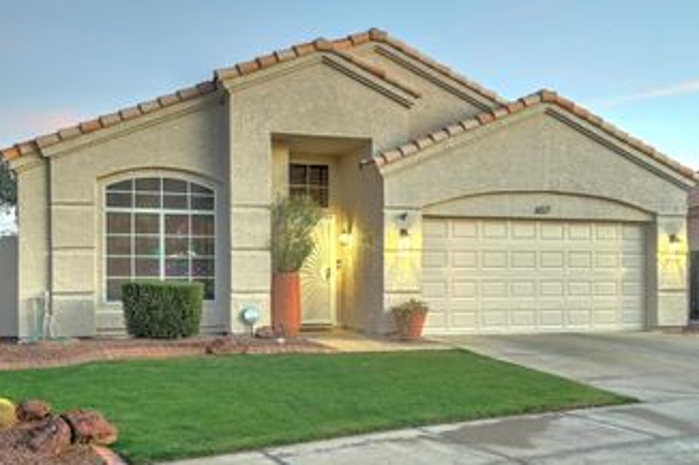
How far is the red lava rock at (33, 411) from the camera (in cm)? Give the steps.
Endpoints: (17, 410), (50, 410)
Real span ≈ 31.1 cm
Span in the image = 50 - 17 = 33 px
Focal length ≈ 770 px
Distance = focal length × real span / span in the image = 770 × 31.1 / 33 = 725.7 cm
